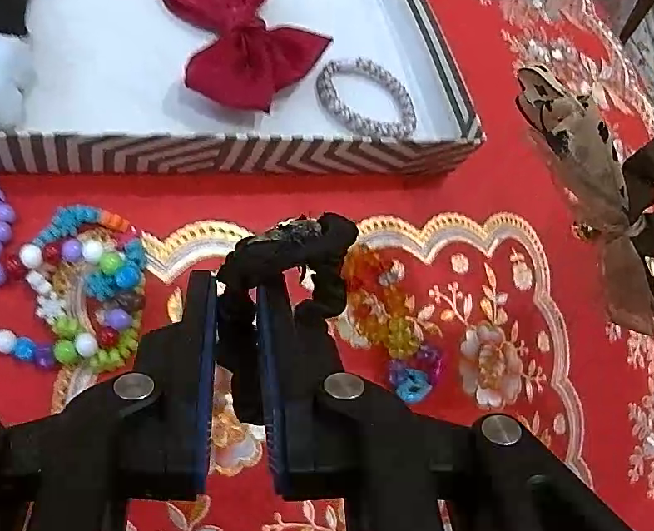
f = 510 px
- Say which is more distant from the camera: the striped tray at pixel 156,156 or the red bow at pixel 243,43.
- The red bow.
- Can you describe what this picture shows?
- A black two-jawed gripper holds a dark fabric hair tie above a red embroidered cloth, with beaded bracelets, hair accessories and a striped-edged box around it.
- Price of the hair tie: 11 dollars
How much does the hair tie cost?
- The hair tie costs 11 dollars.
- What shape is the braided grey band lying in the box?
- A round ring
